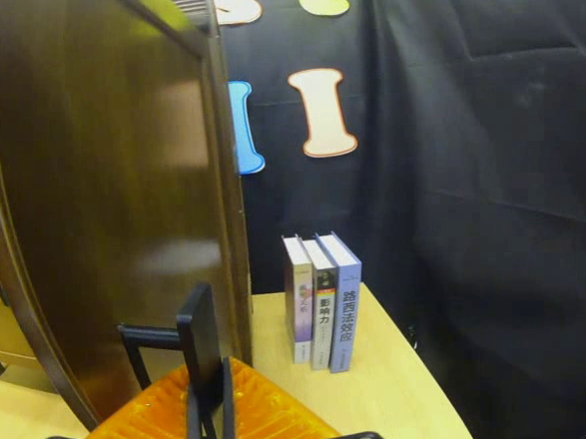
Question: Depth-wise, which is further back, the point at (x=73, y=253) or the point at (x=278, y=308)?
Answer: The point at (x=278, y=308).

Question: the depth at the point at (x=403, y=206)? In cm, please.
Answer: 88.5 centimeters.

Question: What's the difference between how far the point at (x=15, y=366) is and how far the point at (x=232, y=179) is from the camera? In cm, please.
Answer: 9.1 centimeters.

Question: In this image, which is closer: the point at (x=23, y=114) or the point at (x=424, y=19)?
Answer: The point at (x=23, y=114).

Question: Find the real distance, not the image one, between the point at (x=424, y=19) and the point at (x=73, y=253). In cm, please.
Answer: 93.2 centimeters.

